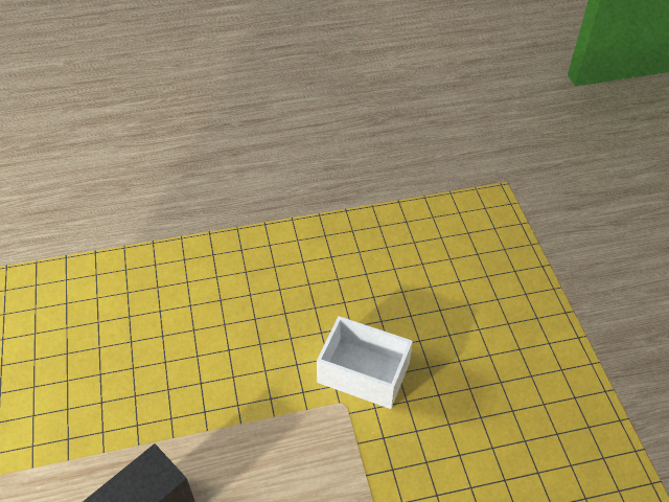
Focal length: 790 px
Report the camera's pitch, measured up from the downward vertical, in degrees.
about 40°
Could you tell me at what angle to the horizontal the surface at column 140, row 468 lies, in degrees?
about 0°
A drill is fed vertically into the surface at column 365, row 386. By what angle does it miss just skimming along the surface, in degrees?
about 0°
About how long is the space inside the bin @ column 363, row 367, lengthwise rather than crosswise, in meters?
about 0.086 m
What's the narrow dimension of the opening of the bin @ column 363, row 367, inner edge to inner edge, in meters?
about 0.060 m
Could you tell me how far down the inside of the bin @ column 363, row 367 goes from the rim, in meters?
about 0.045 m
